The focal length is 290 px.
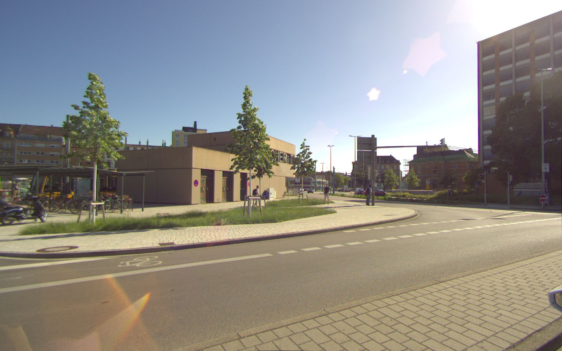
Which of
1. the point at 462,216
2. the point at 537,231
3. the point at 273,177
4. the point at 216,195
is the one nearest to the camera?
the point at 537,231

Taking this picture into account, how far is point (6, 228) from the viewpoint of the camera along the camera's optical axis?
10850 mm

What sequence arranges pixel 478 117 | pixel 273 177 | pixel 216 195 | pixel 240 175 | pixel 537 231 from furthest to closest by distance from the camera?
pixel 478 117, pixel 273 177, pixel 240 175, pixel 216 195, pixel 537 231

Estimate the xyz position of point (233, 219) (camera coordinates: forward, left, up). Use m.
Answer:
(12.04, 2.07, -1.70)

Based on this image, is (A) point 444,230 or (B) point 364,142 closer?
(A) point 444,230

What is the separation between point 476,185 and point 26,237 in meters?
73.5

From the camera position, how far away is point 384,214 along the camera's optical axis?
1433 cm

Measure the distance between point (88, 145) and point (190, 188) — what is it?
39.4 ft

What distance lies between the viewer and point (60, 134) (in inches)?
439

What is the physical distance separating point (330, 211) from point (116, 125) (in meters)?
11.4

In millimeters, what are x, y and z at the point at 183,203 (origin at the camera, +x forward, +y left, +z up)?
(22680, 7820, -1920)

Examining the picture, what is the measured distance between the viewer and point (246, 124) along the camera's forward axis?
13.3 metres

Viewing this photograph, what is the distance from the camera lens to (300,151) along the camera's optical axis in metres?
26.9

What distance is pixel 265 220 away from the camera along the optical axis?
477 inches

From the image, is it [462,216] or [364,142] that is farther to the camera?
[364,142]

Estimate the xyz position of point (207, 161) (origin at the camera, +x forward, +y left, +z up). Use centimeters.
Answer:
(2507, 654, 133)

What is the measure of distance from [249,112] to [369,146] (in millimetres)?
15814

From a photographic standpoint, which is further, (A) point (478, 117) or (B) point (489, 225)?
(A) point (478, 117)

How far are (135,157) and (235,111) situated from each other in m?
16.3

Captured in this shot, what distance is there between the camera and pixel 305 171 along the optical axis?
2641cm

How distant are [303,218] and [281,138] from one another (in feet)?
89.4

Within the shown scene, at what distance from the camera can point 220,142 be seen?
109 feet

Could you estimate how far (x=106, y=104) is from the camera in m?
11.8
